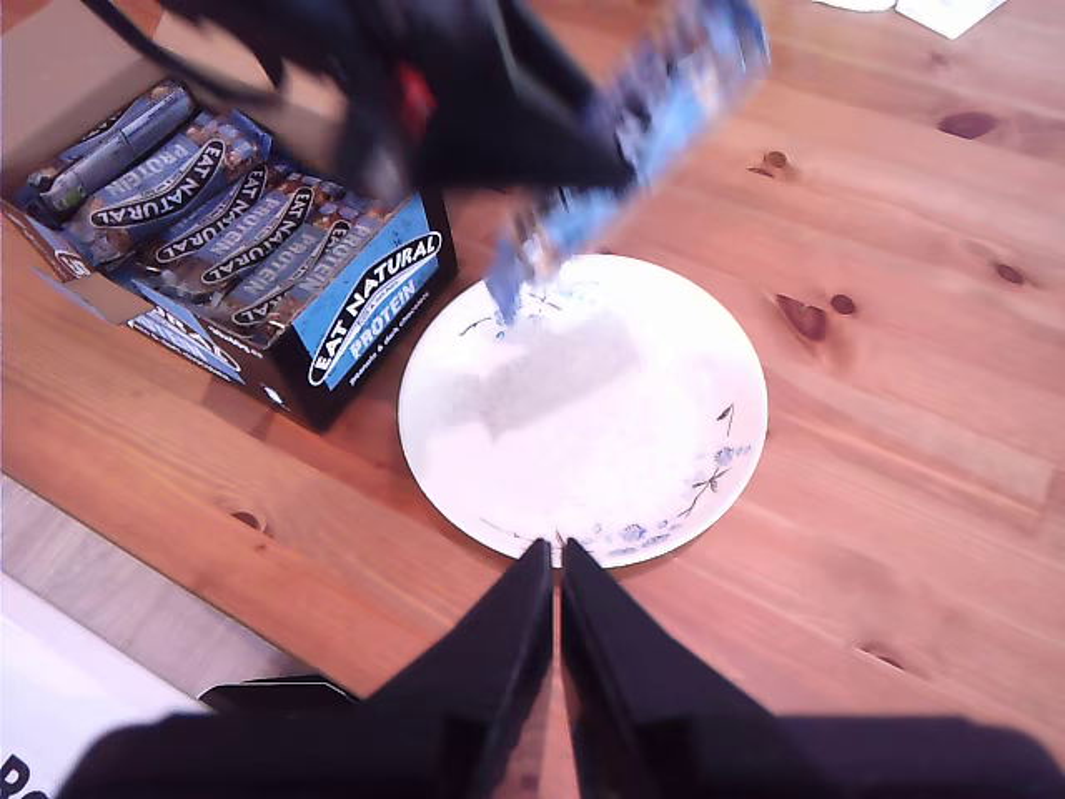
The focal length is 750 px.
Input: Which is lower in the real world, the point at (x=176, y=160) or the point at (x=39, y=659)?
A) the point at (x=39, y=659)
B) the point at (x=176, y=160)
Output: A)
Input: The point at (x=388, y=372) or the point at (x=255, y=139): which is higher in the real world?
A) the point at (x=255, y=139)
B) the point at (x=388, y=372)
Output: A)
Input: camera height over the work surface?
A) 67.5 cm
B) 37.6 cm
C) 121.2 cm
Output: B)
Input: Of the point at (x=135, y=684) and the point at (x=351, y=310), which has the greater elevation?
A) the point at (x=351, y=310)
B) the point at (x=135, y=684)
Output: A)
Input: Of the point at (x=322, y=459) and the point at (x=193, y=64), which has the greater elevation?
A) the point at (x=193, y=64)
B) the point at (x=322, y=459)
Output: A)
